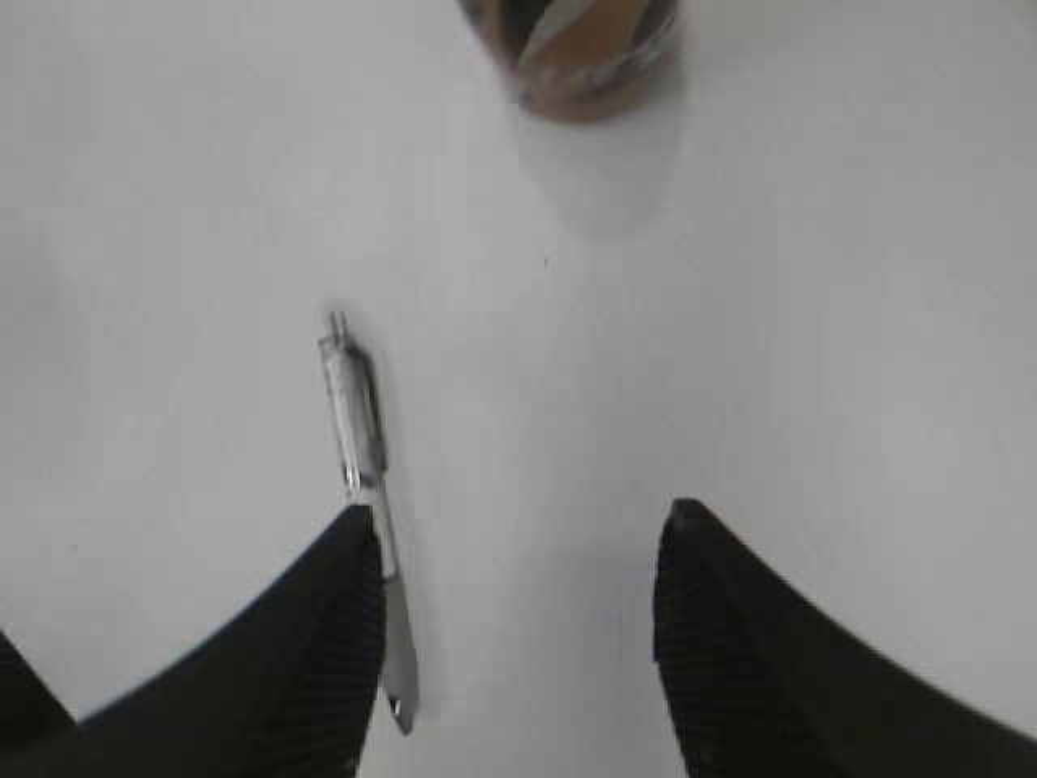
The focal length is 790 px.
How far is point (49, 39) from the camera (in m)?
0.287
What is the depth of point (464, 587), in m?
0.274
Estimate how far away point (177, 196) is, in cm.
28.2
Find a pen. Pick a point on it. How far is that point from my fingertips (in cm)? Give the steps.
Where the fingertips would meet: at (514, 524), depth ≈ 12.1 cm
Pen: at (365, 488), depth ≈ 27.4 cm
Ahead = object depth − fingertip depth = 27.4 − 12.1 = 15.3 cm
Right of the fingertips ≈ -5.3 cm
Down from the fingertips ≈ 2.0 cm
Total distance = √(ahead² + right² + down²) = √(15.3² + (-5.3)² + 2.0²) = 16.3 cm
